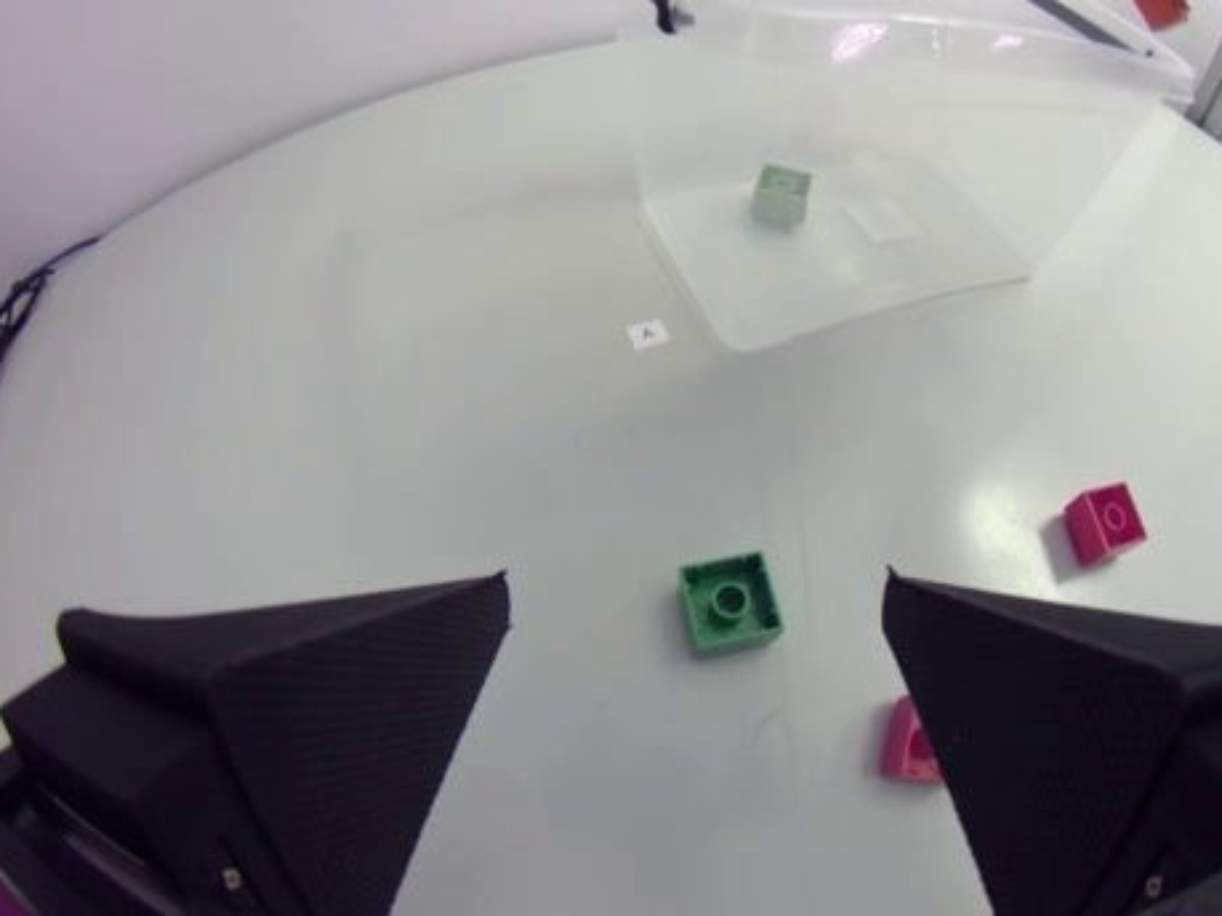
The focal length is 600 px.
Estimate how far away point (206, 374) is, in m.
0.275
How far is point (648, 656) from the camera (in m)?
0.218
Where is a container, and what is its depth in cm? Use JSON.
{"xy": [951, 115], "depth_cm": 18.4}
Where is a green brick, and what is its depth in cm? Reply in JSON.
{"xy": [733, 616], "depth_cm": 20.5}
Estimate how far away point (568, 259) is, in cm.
32.4
